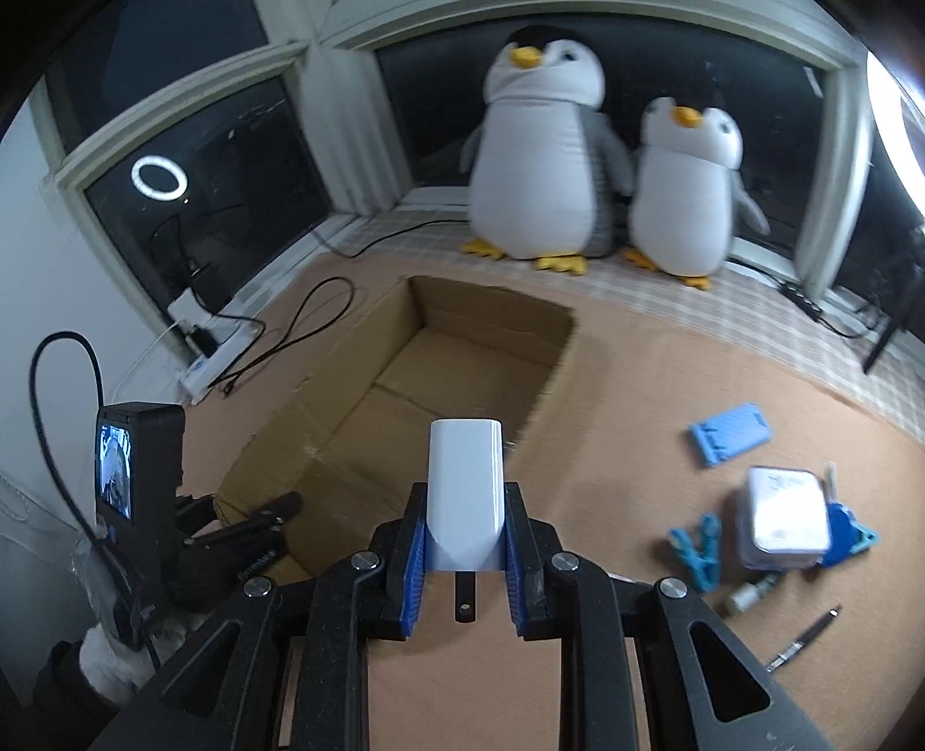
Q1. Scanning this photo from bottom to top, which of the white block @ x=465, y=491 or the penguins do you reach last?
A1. the penguins

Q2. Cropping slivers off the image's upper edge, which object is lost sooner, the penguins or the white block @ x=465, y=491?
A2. the penguins

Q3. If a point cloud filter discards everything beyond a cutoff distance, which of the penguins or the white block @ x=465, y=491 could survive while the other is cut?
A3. the white block

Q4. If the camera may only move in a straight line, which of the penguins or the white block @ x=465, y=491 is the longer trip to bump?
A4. the penguins

